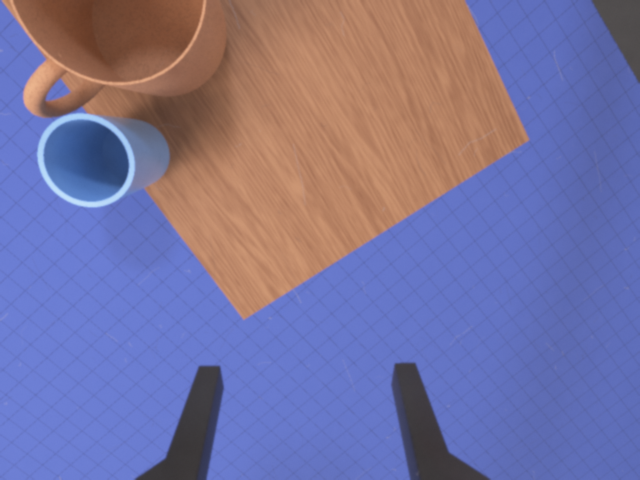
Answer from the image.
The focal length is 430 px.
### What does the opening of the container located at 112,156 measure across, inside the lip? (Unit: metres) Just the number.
0.044

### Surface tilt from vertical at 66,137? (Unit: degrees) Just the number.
0

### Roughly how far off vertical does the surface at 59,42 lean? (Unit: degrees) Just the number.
1

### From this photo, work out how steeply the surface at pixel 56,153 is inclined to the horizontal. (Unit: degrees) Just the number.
90

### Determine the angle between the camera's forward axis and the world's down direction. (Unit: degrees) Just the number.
15

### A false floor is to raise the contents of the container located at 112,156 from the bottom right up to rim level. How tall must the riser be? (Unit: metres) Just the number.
0.077

